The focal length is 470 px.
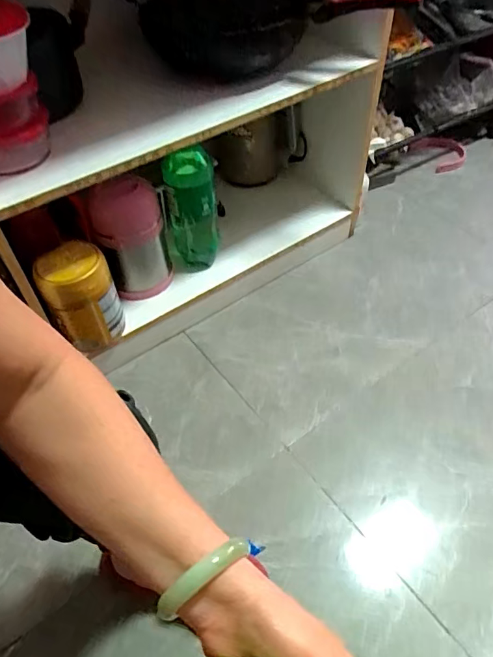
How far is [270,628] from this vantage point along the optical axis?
29.0 centimetres

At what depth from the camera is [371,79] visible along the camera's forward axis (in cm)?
94.0

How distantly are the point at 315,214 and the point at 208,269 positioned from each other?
31.0 cm

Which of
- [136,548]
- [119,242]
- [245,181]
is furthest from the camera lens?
[245,181]

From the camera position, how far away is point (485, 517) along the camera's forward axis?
793 mm

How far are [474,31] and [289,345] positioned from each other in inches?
36.14

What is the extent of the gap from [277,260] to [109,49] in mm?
571

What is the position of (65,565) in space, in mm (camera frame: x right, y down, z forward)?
(-298, 389, 755)

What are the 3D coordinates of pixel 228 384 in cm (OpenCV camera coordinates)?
(-3.8, 11.8, 98.5)

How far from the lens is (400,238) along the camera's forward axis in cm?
121.0

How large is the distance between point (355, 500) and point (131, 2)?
1.010 m

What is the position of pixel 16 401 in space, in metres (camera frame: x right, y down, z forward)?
(-0.161, 0.051, 0.323)

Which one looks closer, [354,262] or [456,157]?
[354,262]

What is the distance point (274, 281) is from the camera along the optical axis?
1148mm

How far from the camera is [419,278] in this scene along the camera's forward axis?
1132 millimetres

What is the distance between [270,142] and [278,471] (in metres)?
0.786

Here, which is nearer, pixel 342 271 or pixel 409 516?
pixel 409 516

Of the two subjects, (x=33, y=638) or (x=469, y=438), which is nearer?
(x=33, y=638)

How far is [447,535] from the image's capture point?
2.552ft

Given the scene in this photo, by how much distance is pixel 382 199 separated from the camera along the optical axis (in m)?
1.408

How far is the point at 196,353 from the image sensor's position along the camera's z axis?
1.031 metres

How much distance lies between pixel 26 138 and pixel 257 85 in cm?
43.5

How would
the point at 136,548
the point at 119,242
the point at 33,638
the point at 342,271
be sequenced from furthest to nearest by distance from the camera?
the point at 342,271
the point at 119,242
the point at 33,638
the point at 136,548
